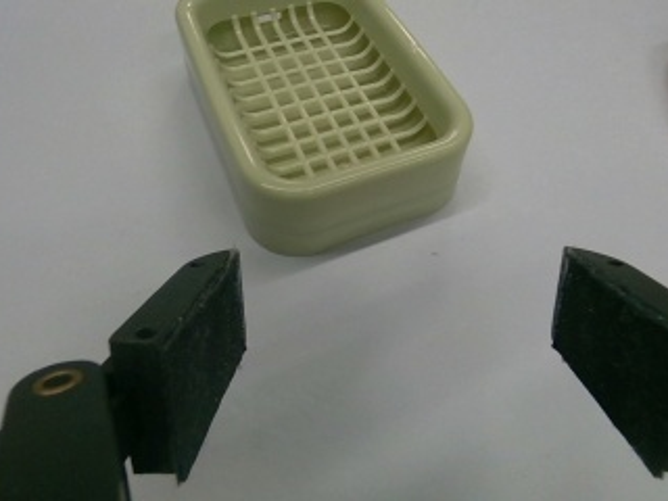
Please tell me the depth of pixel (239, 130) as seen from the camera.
15.0 centimeters
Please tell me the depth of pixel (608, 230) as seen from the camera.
17.2 centimeters
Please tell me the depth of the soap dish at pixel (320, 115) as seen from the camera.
17.5 centimeters
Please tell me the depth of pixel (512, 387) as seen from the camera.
14.0 centimeters
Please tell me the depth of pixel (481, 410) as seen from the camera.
13.6 centimeters
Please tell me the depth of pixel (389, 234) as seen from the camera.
16.8 centimeters
